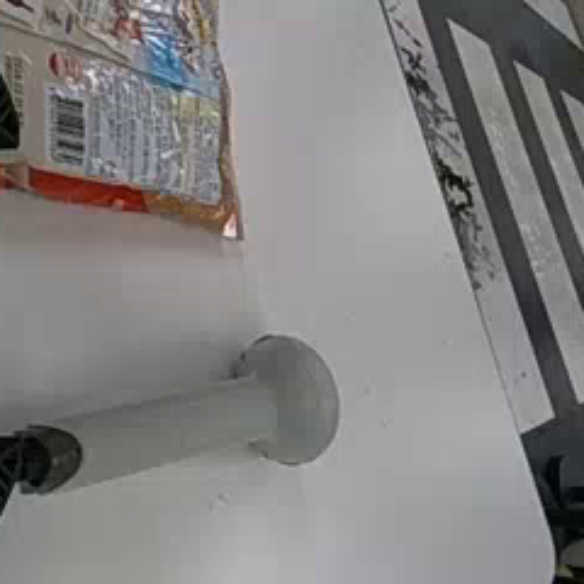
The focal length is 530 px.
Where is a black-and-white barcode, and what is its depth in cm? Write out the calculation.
Position in the image: (66, 115)
Edges: (66, 95), (68, 163)
Size in the image = sqrt((68 - 66)**2 + (163 - 95)**2) = 68 px
Real size ~ 3.2 cm
Depth = focal length * real size / size in the image = 530 * 3.2 / 68 = 24.9 cm
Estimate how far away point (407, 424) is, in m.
0.417
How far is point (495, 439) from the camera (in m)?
0.492
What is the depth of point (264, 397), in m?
0.252
